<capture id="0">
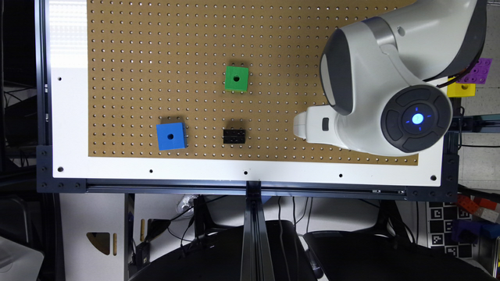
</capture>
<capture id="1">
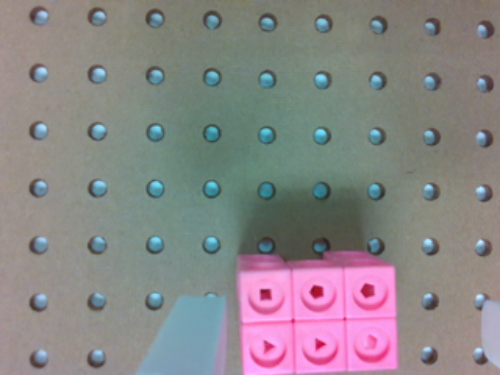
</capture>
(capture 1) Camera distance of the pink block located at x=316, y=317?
The camera is 0.180 meters from the pink block located at x=316, y=317.
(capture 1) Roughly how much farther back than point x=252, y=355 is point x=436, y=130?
0.042 meters farther.
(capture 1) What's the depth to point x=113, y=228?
About 0.215 meters.
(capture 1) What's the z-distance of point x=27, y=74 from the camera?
Around 0.213 meters.
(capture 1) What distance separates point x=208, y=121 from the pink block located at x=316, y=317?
Somewhere around 0.098 meters.
